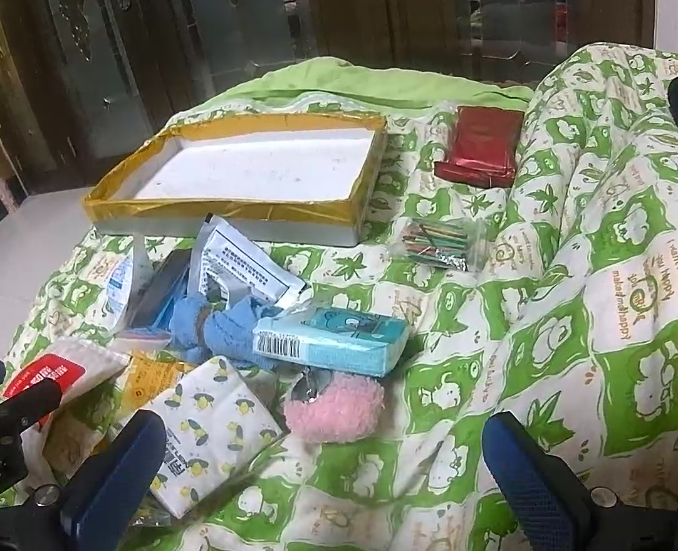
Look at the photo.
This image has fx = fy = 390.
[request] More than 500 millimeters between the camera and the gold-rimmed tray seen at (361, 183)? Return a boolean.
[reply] False
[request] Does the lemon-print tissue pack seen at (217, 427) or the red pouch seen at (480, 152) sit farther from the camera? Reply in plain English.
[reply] Comparing the red pouch seen at (480, 152) and the lemon-print tissue pack seen at (217, 427), the more distant object is the red pouch.
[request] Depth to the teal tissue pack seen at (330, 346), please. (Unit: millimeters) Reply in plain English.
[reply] Seen from the camera, the teal tissue pack seen at (330, 346) lies at a depth of 187 millimeters.
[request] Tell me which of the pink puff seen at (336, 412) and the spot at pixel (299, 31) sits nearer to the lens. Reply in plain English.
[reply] Looking at the pink puff seen at (336, 412) and the spot at pixel (299, 31), what sits nearer the lens is the pink puff seen at (336, 412).
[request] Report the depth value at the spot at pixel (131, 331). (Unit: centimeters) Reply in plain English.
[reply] The distance between the lens and the spot at pixel (131, 331) is 24.3 centimeters.
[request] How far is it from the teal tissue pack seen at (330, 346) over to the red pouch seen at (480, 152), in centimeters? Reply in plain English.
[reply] distance from the teal tissue pack seen at (330, 346) to the red pouch seen at (480, 152) is roughly 26.9 centimeters
